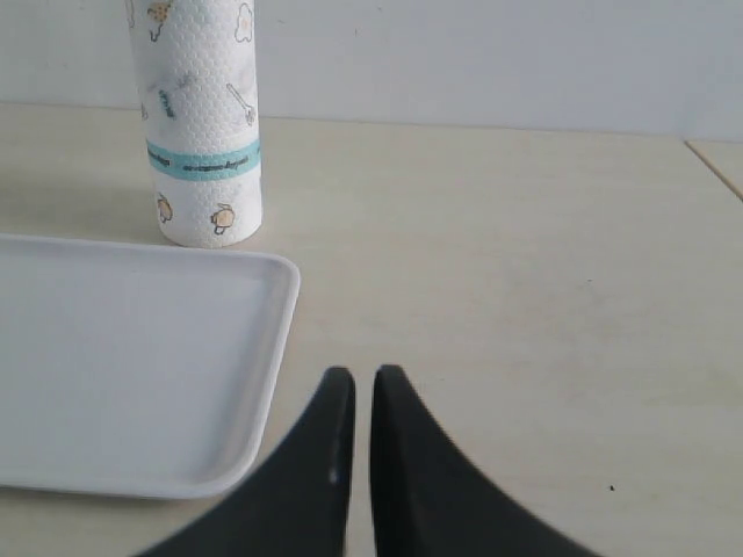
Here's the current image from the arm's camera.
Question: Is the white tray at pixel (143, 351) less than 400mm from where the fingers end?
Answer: yes

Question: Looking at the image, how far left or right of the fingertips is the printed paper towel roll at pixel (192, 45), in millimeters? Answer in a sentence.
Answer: For the fingers to line up with the printed paper towel roll at pixel (192, 45), the hand should shift 108mm to the left.

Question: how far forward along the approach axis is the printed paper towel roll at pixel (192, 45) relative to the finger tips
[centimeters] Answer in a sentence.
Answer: Ignoring sideways offset, the printed paper towel roll at pixel (192, 45) is ahead of the fingertips along the approach axis by 28.6cm.

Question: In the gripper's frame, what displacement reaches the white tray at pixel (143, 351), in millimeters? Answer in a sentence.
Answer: The fingertips will meet the white tray at pixel (143, 351) after a gripper-frame move of 137mm to the left, 108mm down and 212mm forward.

